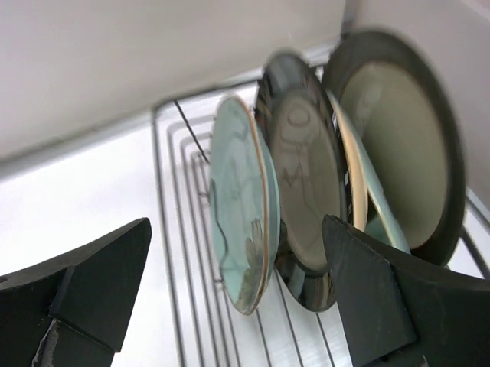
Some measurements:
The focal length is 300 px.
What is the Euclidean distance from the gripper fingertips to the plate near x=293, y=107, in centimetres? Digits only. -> 14.0
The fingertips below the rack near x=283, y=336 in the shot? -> no
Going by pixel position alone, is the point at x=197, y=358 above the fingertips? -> no
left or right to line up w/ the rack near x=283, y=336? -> right
